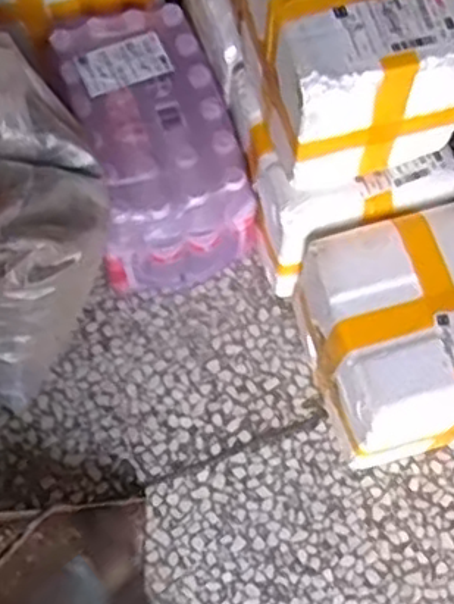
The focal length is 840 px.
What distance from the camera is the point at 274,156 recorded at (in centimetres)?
109.5

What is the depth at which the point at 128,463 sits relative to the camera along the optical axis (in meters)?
1.231

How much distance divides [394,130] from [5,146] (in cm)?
47.5

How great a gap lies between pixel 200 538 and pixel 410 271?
1.610ft

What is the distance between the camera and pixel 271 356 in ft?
4.247

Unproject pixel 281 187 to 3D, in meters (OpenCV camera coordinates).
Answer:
(0.070, -0.147, 1.074)

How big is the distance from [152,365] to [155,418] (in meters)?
0.083

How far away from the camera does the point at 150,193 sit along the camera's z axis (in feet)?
3.804

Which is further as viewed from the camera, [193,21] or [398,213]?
[193,21]

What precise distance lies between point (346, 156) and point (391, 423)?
0.335m

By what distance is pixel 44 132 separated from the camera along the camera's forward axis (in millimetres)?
1067

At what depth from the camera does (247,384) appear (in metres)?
1.283

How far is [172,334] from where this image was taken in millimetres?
1309

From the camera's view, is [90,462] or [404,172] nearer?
[404,172]

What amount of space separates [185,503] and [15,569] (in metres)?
0.251

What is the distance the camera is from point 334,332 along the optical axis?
102.9 cm

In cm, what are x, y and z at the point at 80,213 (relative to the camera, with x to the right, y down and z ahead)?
(-18.2, -10.9, 105.2)

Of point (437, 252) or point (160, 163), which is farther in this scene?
point (160, 163)

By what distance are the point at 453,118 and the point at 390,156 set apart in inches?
3.60

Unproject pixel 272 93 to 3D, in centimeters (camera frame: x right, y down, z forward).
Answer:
(5.6, -25.6, 103.3)

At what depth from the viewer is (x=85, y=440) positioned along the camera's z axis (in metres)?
1.254
